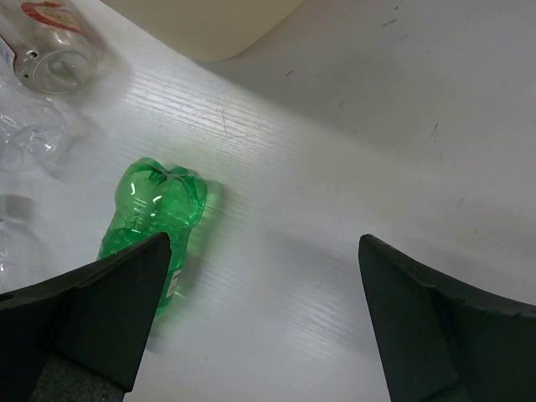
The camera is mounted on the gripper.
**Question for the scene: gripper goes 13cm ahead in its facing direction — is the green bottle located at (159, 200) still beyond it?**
no

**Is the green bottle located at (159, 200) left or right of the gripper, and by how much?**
About 73mm left.

